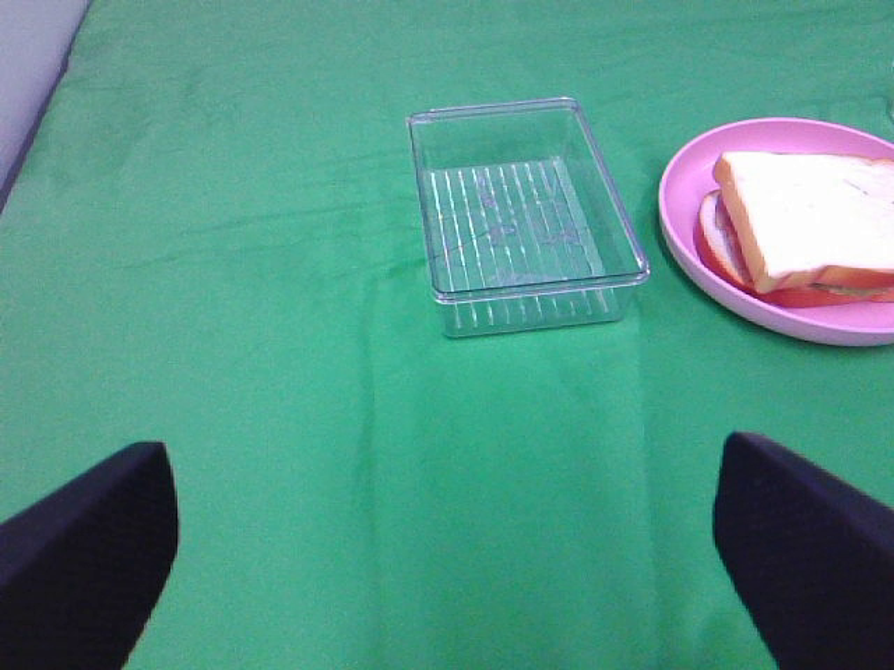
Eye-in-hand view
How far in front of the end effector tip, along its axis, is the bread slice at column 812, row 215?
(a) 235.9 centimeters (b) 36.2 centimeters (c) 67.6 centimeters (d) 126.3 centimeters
b
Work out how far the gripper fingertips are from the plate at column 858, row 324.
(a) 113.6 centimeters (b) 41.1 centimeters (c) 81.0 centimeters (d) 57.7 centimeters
b
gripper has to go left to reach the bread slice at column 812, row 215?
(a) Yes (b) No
b
